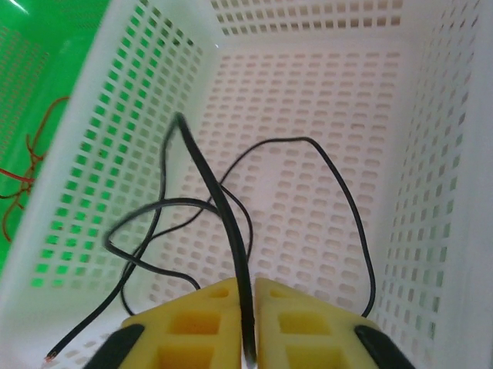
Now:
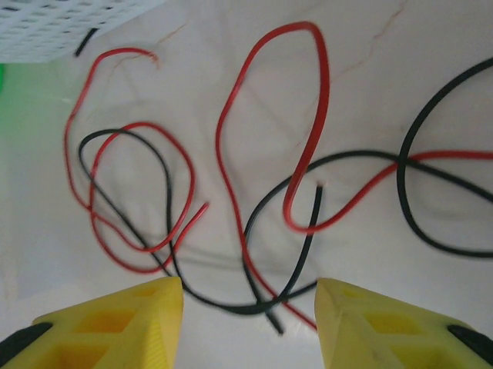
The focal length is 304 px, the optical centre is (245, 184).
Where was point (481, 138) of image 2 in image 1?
out of view
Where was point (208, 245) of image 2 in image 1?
out of view
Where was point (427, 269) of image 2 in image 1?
out of view
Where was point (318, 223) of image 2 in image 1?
out of view
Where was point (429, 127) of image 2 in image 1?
out of view
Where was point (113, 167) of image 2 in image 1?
out of view
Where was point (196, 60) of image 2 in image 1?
out of view
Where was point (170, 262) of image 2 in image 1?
out of view
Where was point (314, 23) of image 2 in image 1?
out of view
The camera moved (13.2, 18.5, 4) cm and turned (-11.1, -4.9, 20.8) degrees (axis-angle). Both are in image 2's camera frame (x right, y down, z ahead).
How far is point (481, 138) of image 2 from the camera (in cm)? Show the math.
Same point in image 1: out of view, so can't triangulate
Estimated depth ≈ 12.1 cm
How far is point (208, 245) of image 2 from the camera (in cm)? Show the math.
Same point in image 1: out of view, so can't triangulate
Estimated depth ≈ 19.2 cm
